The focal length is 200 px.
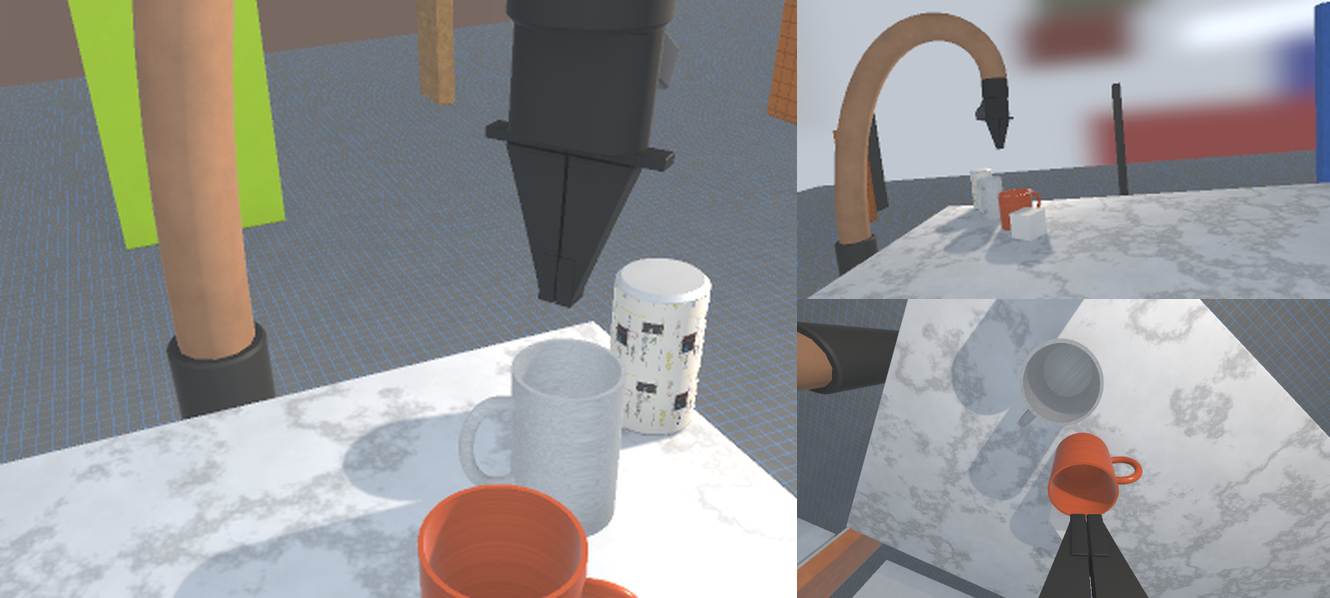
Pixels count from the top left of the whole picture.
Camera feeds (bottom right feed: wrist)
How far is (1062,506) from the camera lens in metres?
0.271

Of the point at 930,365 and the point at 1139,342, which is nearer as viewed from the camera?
the point at 1139,342

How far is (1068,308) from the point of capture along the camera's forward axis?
236 mm

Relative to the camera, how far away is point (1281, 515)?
1.143 feet

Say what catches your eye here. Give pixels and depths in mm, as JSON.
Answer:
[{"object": "mug", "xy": [1060, 383], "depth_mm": 271}]

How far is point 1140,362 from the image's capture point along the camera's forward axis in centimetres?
25.6

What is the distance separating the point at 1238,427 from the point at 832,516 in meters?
2.187

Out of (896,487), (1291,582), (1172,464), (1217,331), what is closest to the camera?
(1217,331)

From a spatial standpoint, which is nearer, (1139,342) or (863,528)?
(1139,342)

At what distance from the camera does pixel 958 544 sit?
0.447 m

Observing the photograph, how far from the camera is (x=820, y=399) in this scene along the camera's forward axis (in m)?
0.987

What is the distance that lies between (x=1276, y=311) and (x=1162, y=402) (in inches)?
33.77

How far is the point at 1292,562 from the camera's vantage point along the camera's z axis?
0.399 metres

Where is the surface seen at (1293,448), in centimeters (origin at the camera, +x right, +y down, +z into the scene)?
(33.4, -0.1, 29.3)

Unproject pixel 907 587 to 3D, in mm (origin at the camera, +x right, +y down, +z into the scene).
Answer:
(-1178, 1046, 1517)

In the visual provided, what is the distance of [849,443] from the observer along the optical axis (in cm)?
109.1

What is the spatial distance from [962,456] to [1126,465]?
0.274 metres

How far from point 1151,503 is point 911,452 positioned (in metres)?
0.425
